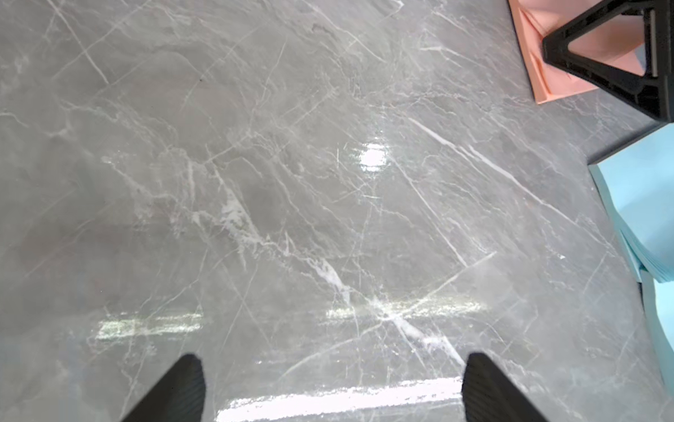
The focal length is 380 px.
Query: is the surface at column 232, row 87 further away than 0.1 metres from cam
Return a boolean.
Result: true
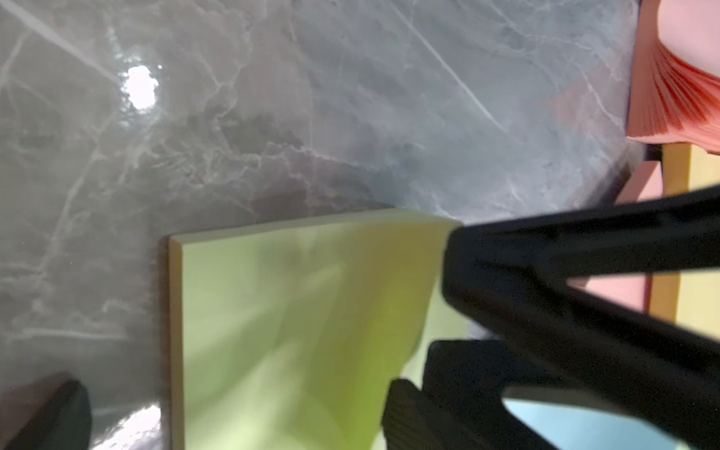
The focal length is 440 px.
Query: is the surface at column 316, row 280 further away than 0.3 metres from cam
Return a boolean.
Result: false
